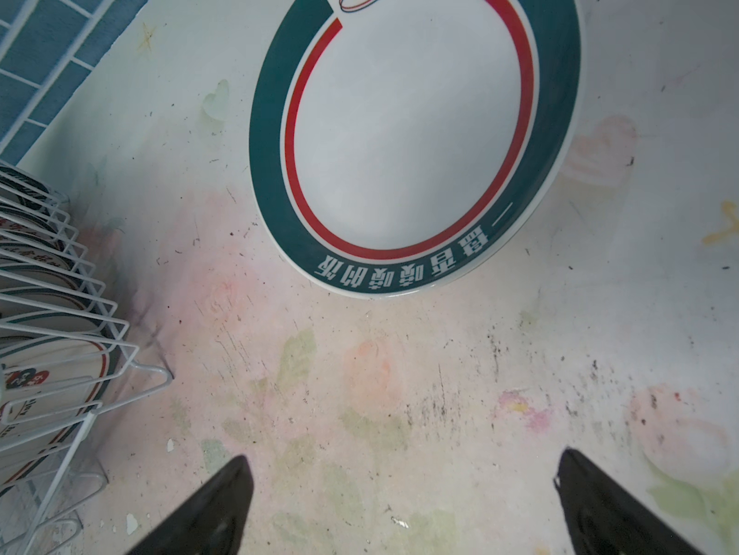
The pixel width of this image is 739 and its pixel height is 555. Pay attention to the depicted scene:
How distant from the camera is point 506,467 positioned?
0.161 metres

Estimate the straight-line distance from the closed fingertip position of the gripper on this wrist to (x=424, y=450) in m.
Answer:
0.106

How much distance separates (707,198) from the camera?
12.8 cm

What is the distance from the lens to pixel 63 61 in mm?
420

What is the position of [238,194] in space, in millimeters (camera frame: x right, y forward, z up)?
(-107, 275, 64)

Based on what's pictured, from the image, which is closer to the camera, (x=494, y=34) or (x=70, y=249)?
(x=494, y=34)

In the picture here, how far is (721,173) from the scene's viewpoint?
12.6 cm

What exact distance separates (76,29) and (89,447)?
0.431 metres

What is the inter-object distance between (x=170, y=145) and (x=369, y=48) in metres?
0.217

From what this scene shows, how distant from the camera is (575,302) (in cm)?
15.0

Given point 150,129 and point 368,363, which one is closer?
point 368,363

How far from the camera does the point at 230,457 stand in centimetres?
26.3

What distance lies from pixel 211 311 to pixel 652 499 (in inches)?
12.40

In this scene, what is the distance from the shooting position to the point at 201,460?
0.280 metres

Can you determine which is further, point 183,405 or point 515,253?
point 183,405

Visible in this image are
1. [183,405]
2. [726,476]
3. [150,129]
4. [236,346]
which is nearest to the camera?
[726,476]

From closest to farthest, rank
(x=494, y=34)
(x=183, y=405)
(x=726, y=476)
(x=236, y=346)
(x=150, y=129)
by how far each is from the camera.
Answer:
1. (x=726, y=476)
2. (x=494, y=34)
3. (x=236, y=346)
4. (x=183, y=405)
5. (x=150, y=129)

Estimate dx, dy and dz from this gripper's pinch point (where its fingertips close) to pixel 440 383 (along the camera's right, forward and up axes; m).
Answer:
(0.035, 0.091, -0.005)

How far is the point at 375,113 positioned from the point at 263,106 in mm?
75

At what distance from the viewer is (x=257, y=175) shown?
0.710 feet

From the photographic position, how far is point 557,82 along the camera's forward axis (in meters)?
0.138

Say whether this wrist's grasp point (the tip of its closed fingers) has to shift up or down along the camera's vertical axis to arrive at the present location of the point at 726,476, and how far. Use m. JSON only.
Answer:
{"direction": "down", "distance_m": 0.027}

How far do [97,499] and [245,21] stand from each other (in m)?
0.466

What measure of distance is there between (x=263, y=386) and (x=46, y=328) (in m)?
0.176

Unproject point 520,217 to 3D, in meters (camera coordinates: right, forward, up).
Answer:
(0.067, 0.132, 0.024)

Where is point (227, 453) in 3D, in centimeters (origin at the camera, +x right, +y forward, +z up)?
(-11.6, 26.5, -13.6)

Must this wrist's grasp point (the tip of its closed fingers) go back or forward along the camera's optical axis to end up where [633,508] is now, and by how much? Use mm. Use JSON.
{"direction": "back", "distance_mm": 28}
